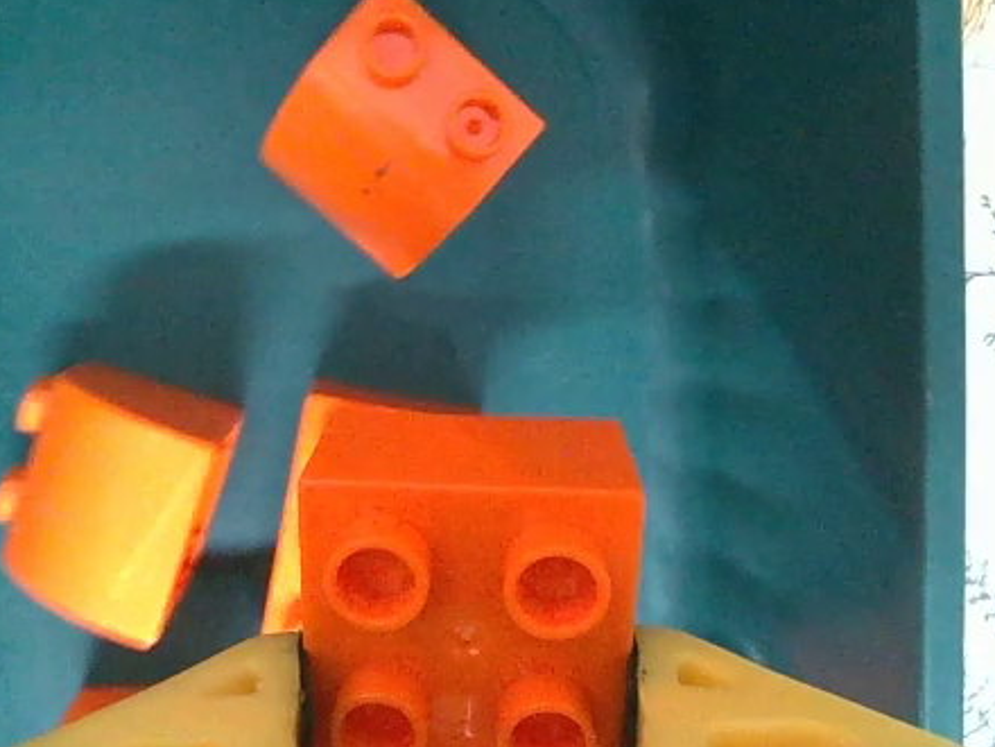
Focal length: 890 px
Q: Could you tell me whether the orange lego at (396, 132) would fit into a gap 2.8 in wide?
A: yes
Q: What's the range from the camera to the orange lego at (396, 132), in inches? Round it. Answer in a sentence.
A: The orange lego at (396, 132) is at a depth of 5 in.
